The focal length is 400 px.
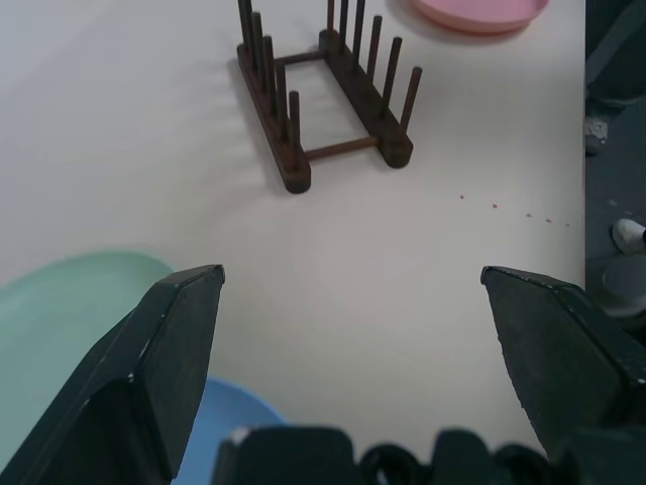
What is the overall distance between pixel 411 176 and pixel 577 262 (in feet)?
0.46

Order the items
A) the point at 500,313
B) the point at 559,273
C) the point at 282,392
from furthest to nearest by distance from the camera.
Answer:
1. the point at 559,273
2. the point at 282,392
3. the point at 500,313

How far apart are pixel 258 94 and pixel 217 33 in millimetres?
114

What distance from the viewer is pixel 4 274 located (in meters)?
0.26

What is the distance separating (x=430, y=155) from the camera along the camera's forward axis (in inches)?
13.23

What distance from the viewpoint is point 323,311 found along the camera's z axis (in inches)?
10.29

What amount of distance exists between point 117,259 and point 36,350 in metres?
0.07

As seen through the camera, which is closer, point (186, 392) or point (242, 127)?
point (186, 392)

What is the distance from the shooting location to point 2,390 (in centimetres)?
22.7

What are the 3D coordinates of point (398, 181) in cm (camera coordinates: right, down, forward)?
(6.1, -5.1, 31.9)

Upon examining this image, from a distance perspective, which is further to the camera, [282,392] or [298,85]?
[298,85]

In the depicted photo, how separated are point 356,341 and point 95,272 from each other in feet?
0.59

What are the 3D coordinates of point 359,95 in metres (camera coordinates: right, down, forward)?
(0.033, -0.133, 0.352)

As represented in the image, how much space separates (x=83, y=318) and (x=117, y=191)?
102 mm

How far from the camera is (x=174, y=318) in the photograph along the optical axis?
7.2 cm

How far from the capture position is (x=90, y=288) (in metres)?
0.26

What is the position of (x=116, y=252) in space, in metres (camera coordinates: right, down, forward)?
(-0.144, 0.005, 0.275)

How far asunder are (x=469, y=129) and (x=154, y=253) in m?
0.28

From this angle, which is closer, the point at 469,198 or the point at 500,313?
the point at 500,313

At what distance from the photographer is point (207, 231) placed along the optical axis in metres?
0.29

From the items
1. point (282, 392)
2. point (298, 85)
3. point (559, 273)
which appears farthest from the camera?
point (298, 85)

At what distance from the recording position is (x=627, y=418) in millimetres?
61

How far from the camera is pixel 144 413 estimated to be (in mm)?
62
